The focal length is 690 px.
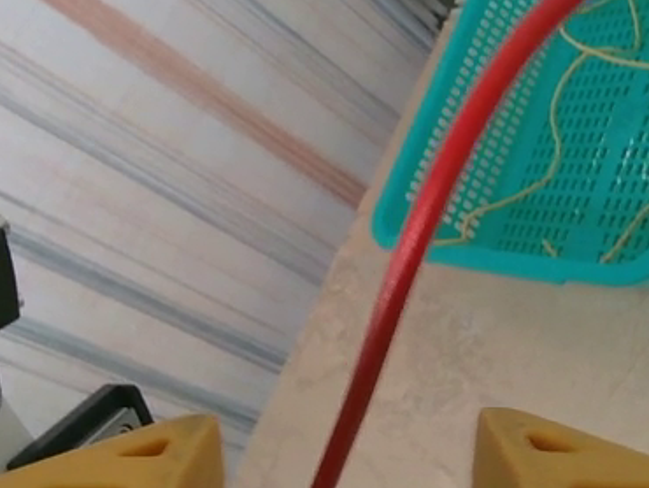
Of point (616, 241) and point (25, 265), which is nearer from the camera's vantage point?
point (616, 241)

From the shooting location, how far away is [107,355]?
2.376 feet

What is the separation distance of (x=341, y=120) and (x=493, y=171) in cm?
27.3

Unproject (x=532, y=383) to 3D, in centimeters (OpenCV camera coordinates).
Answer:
(15.6, 10.4, 52.1)

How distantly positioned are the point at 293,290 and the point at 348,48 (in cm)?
30.2

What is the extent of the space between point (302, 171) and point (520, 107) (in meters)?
0.285

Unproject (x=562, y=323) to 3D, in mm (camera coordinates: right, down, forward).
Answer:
(181, 60, 525)

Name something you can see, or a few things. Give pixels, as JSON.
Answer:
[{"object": "yellowish cable", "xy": [628, 62]}, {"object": "red cable", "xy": [488, 107]}]

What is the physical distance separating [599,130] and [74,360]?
542 mm

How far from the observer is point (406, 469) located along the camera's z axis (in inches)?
22.73

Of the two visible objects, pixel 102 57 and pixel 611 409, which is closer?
pixel 611 409

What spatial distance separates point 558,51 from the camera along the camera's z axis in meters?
0.641

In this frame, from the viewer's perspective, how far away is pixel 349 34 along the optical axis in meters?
0.832

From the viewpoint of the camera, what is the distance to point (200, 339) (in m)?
0.780

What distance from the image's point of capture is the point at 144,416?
19.2 cm

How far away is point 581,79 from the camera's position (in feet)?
1.991

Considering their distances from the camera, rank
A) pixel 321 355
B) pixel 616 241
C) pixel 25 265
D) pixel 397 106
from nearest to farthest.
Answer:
pixel 616 241 → pixel 25 265 → pixel 321 355 → pixel 397 106

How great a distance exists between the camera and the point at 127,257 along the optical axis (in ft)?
2.365
